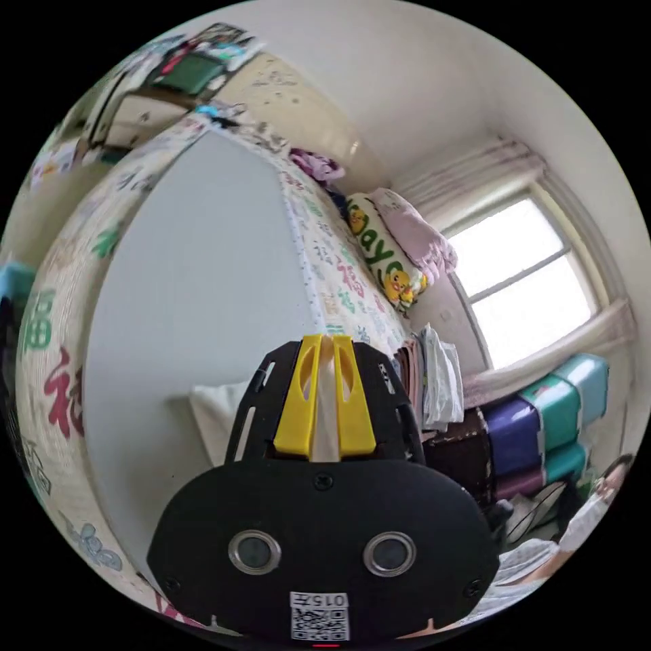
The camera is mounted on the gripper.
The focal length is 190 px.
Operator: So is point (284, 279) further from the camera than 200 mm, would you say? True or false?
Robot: True
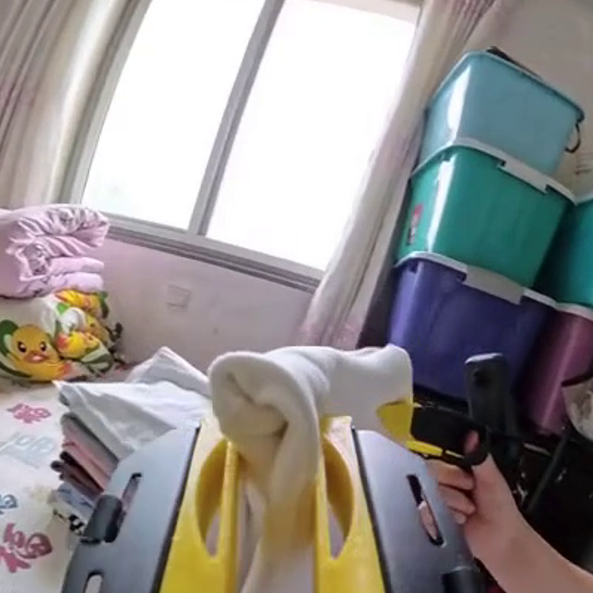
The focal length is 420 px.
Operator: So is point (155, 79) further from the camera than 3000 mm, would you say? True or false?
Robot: False
